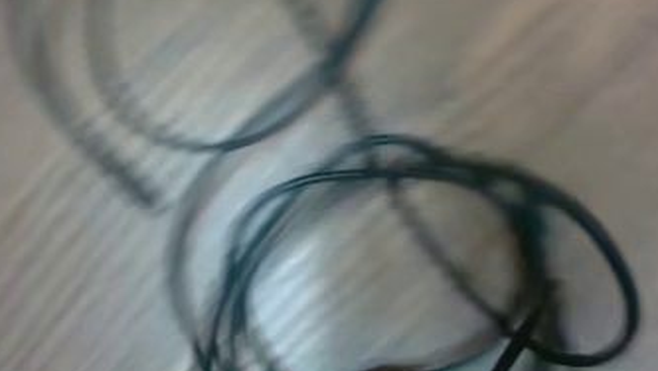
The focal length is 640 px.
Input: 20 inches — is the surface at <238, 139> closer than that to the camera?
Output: Yes.
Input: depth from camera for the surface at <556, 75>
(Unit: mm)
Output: About 317 millimetres.
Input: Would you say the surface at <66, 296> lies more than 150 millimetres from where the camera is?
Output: Yes.
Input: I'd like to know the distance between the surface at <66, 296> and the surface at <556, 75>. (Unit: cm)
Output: About 27.1 centimetres.
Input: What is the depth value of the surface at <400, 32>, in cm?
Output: About 32.1 centimetres.
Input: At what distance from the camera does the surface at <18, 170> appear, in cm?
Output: About 33.0 centimetres.
